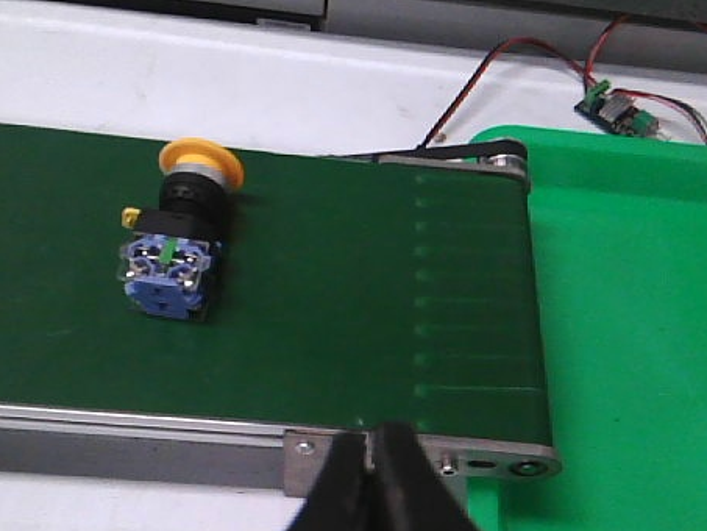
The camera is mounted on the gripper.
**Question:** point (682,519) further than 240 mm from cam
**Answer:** Yes

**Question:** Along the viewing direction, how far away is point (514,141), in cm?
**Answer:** 40 cm or so.

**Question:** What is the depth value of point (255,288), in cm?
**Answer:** The camera is 34 cm from point (255,288).

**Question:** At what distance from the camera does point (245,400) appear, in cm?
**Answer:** It's about 31 cm away.

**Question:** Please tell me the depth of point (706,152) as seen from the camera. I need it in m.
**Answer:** Estimated at 0.47 m.

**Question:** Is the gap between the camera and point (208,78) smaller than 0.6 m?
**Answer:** Yes

